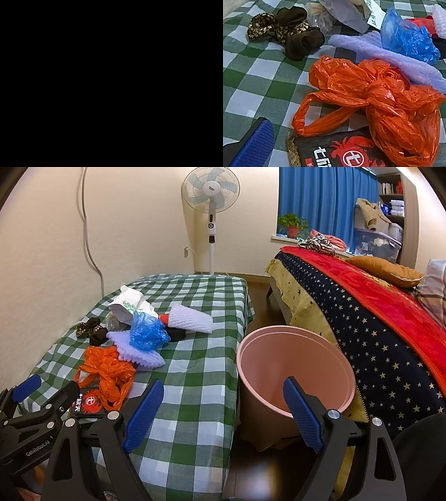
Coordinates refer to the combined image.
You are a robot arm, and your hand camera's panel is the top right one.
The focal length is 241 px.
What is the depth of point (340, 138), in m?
0.199
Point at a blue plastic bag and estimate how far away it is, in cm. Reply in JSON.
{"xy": [410, 38], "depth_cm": 28.1}
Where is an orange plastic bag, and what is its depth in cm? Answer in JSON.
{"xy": [382, 104], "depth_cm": 19.9}
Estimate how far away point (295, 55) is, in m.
0.285
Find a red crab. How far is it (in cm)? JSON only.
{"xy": [343, 161], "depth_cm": 17.8}
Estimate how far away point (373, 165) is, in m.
0.179
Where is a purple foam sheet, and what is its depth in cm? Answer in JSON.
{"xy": [391, 58], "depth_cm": 23.8}
